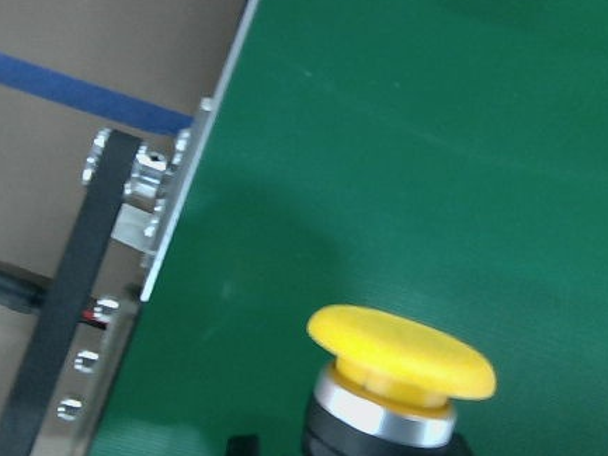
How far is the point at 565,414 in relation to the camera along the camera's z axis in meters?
0.194

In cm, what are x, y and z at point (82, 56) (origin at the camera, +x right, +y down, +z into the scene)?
(-7.7, -6.0, 22.7)

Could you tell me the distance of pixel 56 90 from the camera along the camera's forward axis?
0.740ft

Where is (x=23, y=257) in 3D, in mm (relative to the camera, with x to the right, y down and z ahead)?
(-99, 10, 227)

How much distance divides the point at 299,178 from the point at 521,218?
2.58 inches

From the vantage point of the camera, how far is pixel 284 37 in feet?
0.561

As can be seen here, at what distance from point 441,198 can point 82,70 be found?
0.133m

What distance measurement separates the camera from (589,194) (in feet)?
0.625

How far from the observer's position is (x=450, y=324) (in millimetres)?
185

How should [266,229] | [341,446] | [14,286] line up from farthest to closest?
1. [14,286]
2. [266,229]
3. [341,446]

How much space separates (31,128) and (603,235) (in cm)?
18.8

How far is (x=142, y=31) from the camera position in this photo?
9.09 inches

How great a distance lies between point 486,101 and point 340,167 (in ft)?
0.150

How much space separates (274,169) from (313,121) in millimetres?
17

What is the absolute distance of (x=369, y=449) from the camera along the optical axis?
4.81 inches

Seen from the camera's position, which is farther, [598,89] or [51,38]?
[51,38]

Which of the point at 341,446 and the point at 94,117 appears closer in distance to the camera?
the point at 341,446

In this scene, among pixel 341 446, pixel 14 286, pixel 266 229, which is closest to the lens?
pixel 341 446

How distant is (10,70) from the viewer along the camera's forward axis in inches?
8.73

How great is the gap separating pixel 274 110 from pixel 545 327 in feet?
0.330

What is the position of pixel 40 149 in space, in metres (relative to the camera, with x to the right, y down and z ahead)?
(-0.092, -0.027, 0.226)

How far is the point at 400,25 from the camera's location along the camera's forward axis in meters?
0.177

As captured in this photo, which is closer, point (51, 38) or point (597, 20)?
point (597, 20)
